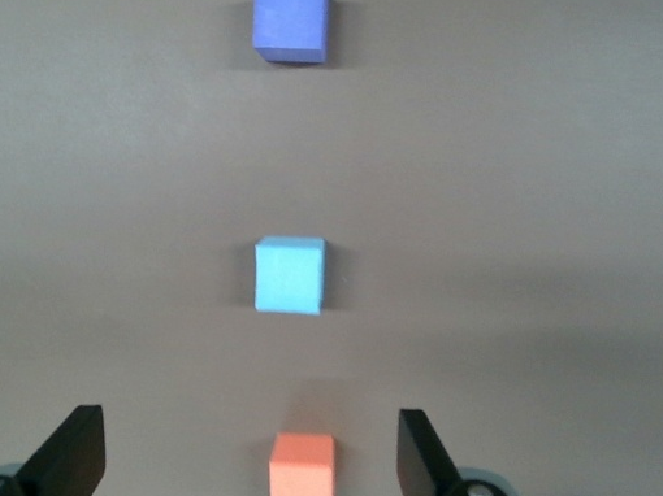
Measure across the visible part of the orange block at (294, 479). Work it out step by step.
Real size ≈ 6.3 cm
Opposite edges: (269, 479), (333, 479)
Size in pixels = 333 - 269 = 64 px
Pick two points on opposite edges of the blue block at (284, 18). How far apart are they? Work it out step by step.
Real size ≈ 6.2 cm
Opposite edges: (254, 18), (326, 18)
Size in pixels = 326 - 254 = 72 px
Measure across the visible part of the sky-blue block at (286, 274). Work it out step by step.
Real size ≈ 6.0 cm
Opposite edges: (256, 274), (323, 276)
Size in pixels = √((323 - 256)² + (276 - 274)²) = 67 px
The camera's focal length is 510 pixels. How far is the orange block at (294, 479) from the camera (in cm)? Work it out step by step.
Distance = focal length × real size / size in pixels = 510 × 6.3 / 64 = 50.2 cm
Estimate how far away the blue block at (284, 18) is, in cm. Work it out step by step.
Distance = focal length × real size / size in pixels = 510 × 6.2 / 72 = 43.9 cm
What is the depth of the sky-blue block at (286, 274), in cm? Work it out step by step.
Distance = focal length × real size / size in pixels = 510 × 6.0 / 67 = 45.7 cm
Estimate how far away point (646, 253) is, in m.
0.48
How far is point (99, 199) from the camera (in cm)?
53.2
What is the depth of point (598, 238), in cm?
48.0
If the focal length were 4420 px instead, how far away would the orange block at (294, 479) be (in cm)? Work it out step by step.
Distance = focal length × real size / size in pixels = 4420 × 6.3 / 64 = 435.1 cm
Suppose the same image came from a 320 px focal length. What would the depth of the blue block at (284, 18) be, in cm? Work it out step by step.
Distance = focal length × real size / size in pixels = 320 × 6.2 / 72 = 27.6 cm
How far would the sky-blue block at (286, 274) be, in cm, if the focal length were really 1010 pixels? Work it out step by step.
Distance = focal length × real size / size in pixels = 1010 × 6.0 / 67 = 90.4 cm
